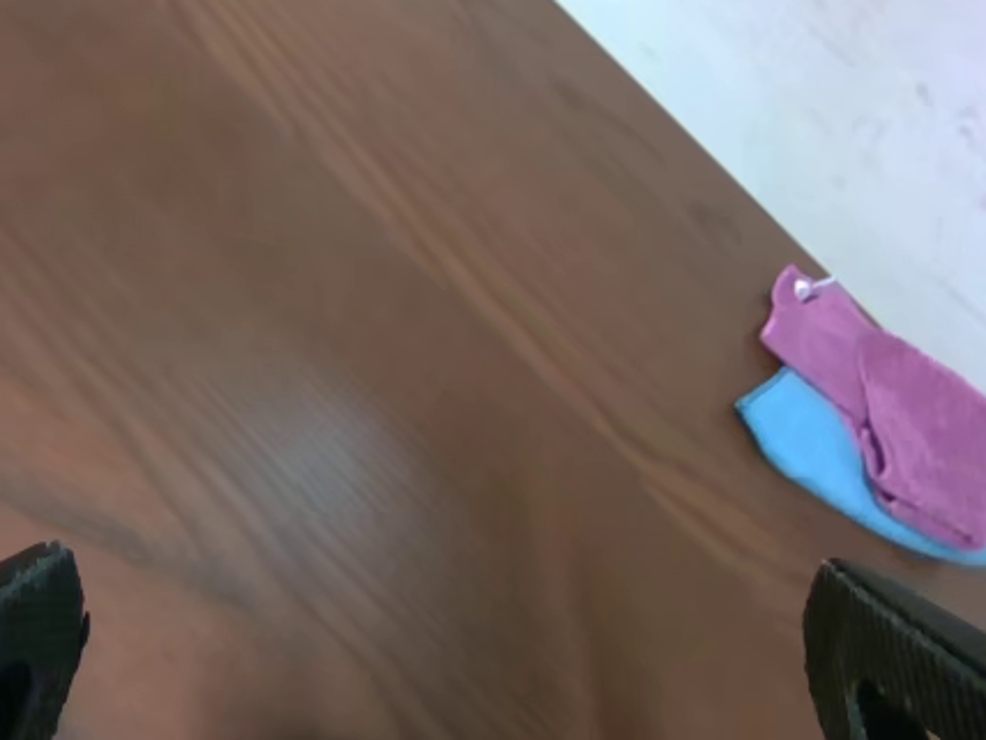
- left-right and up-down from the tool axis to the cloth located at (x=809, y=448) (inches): 8.6 right, 6.7 down
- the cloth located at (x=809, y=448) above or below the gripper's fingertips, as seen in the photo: above
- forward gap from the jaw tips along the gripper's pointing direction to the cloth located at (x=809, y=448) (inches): 12.0
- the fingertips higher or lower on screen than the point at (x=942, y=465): lower
